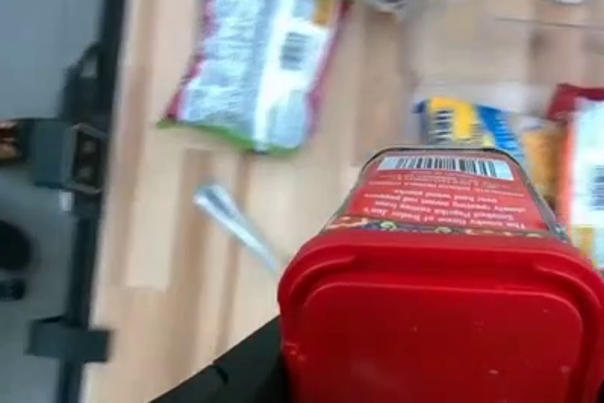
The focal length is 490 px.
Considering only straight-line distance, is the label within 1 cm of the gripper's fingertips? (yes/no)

no

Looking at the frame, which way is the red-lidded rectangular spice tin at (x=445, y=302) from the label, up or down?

down

